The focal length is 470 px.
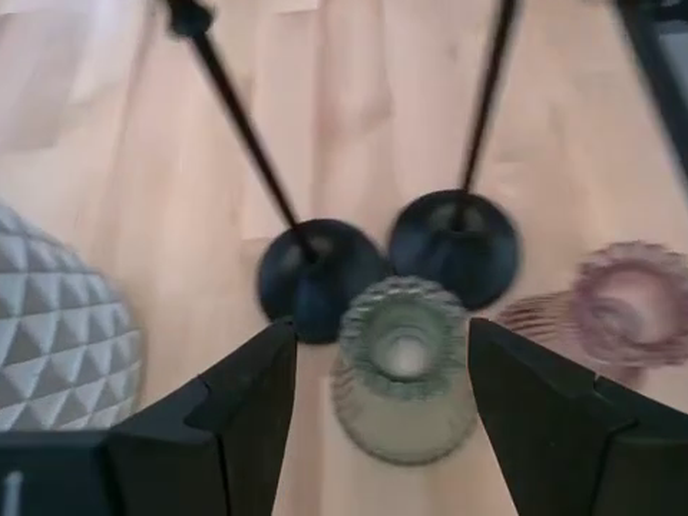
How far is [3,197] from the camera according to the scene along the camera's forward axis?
304 mm

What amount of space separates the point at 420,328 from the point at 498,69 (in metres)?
0.082

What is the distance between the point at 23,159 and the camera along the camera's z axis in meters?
0.317

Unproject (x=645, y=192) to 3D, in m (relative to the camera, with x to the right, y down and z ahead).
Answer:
(0.162, -0.035, 0.248)

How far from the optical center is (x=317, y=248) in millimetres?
236

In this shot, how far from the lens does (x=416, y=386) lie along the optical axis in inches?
5.42

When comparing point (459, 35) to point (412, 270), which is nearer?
point (412, 270)

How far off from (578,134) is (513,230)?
0.265 ft

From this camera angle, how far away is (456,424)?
0.685 feet

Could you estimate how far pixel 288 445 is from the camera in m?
0.214

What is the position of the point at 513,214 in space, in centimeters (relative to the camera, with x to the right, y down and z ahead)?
(9.2, -2.4, 25.2)

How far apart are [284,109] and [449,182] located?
0.393 feet

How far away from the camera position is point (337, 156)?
0.283 metres

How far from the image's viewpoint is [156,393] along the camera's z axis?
0.233 m

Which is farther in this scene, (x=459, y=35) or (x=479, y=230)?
(x=459, y=35)

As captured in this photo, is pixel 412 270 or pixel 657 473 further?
pixel 412 270

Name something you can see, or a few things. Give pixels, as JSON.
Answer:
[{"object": "pink glass cup", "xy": [639, 298]}, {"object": "greenish glass cup", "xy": [403, 364]}]

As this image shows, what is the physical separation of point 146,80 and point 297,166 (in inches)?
5.68
